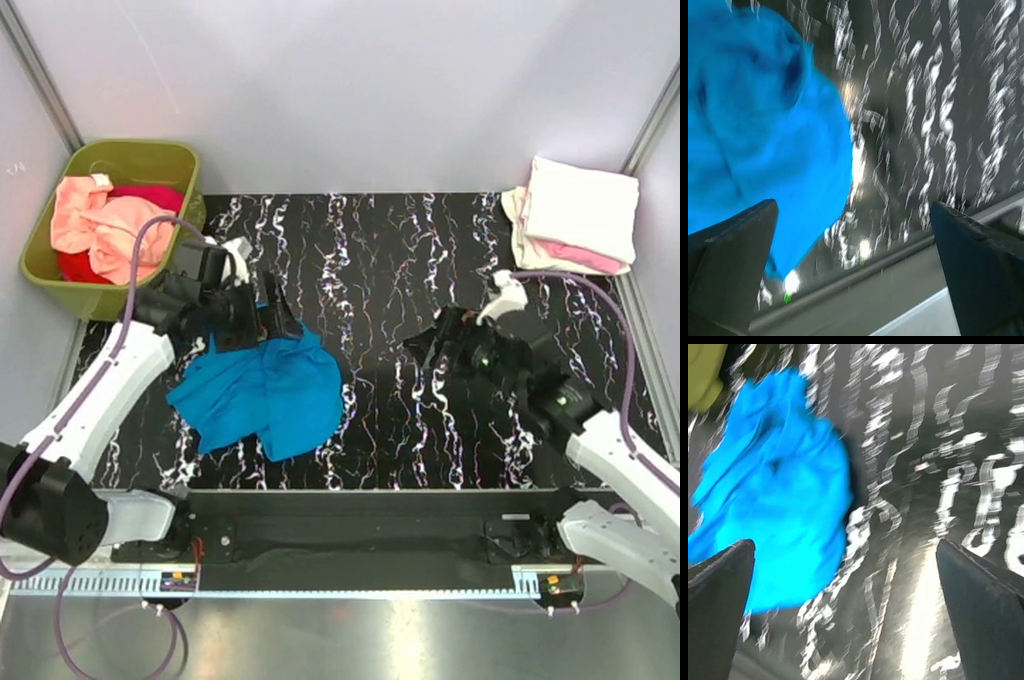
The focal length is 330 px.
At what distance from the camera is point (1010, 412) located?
0.996 ft

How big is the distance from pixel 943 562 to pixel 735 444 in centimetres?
42.4

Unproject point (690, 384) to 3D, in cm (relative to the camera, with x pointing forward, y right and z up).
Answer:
(53.5, -27.3, 21.1)

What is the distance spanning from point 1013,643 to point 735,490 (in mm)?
458

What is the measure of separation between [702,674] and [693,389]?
0.56m

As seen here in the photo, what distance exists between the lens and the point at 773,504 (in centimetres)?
41.8

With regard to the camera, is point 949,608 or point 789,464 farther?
point 789,464

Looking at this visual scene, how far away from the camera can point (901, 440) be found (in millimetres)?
363

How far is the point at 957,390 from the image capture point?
1.100 feet

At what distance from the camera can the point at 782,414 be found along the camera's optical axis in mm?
446

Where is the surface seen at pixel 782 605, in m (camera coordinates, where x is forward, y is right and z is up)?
(0.414, -0.092, -0.117)

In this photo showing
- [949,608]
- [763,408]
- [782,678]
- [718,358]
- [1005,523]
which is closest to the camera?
[949,608]

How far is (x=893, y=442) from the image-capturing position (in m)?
0.37

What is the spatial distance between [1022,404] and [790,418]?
269 millimetres

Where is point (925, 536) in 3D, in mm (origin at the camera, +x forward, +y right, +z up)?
(333, 69, -25)

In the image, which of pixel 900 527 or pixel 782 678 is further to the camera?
pixel 782 678

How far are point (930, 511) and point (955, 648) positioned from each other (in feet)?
0.42

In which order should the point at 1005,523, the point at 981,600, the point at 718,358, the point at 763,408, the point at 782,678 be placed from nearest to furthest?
the point at 981,600
the point at 1005,523
the point at 782,678
the point at 763,408
the point at 718,358

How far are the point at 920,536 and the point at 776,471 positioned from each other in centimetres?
21.4

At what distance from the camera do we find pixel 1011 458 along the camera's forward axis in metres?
0.30

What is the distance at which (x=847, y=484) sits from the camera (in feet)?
1.24

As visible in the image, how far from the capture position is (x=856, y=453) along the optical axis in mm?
394
